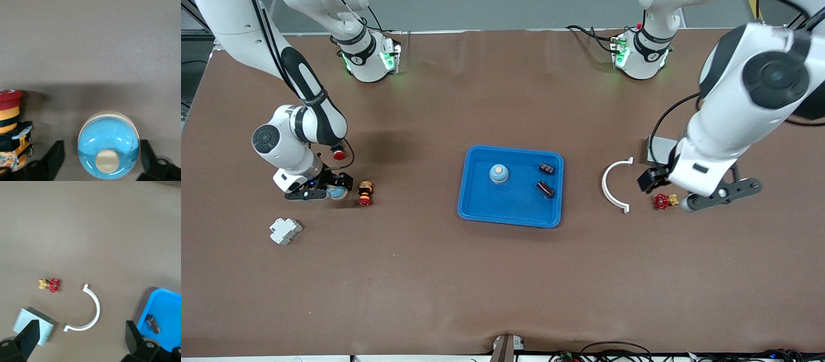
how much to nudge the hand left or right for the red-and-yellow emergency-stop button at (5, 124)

Left: 8.6 cm.

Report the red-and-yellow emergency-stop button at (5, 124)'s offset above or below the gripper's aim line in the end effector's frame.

Up: 3.3 cm.

